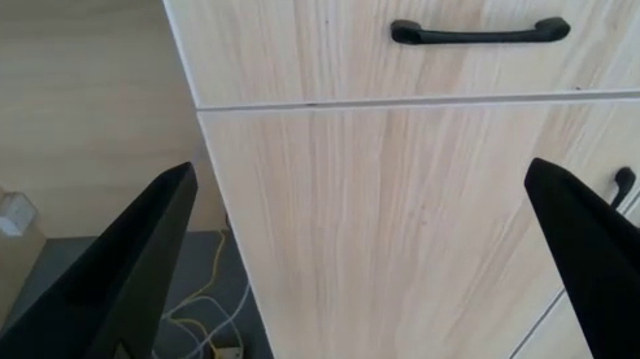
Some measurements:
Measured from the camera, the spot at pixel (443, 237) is 57 centimetres away.
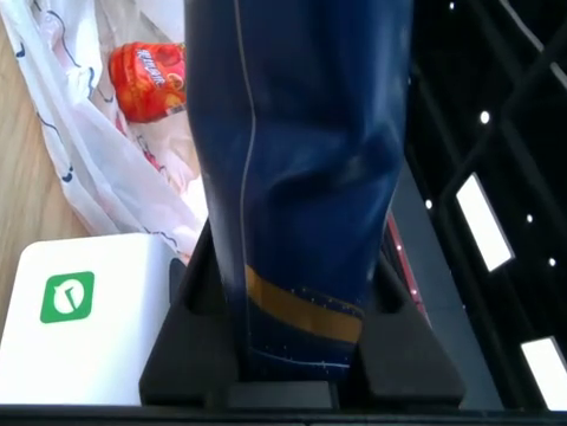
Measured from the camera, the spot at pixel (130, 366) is 13 centimetres away.
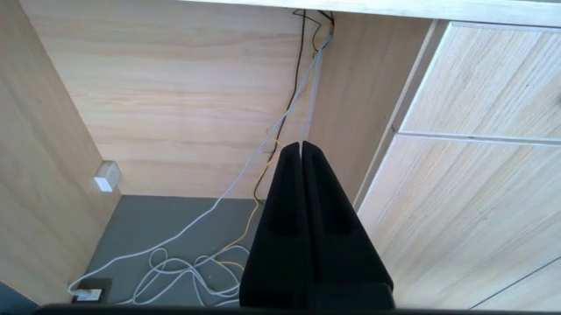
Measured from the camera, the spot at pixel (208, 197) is 118 centimetres away.
